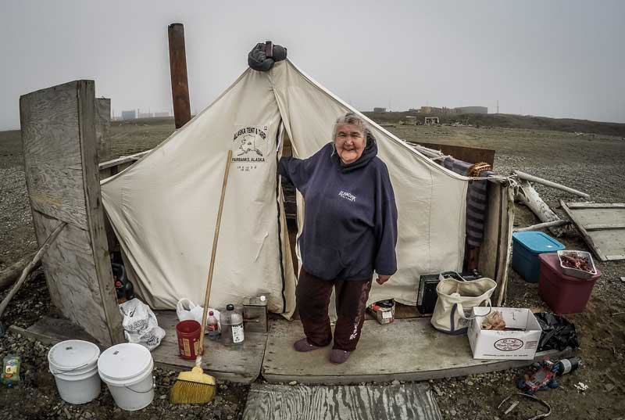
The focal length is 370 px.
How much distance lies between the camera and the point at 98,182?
9.13 ft

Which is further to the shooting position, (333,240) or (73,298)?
(73,298)

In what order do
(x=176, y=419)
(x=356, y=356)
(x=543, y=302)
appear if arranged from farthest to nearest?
(x=543, y=302) > (x=356, y=356) > (x=176, y=419)

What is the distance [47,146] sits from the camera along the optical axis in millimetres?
2975

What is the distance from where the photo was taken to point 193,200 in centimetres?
362

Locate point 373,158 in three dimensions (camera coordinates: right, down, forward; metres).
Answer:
(0.44, -0.38, 2.68)

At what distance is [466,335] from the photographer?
3412 mm

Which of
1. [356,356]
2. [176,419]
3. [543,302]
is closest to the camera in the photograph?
[176,419]

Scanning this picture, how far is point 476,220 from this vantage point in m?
3.81

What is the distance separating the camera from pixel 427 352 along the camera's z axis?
3195 mm

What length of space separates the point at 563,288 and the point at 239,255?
3.39 meters

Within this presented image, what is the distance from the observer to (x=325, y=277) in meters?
2.80

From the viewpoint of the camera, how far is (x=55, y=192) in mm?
3016

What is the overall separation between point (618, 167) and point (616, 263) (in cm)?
1177

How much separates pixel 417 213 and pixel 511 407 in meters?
1.74

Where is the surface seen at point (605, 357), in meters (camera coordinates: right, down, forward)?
(2.67, 1.34, 3.34)

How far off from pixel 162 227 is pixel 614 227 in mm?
6630

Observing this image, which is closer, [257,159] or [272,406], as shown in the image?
[272,406]

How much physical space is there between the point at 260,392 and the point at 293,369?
1.01 ft

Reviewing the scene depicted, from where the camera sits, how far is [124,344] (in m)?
2.77

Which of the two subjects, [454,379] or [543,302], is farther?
[543,302]

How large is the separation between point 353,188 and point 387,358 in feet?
5.03

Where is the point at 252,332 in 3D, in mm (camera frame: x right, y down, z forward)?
(-564, 1157, 3463)
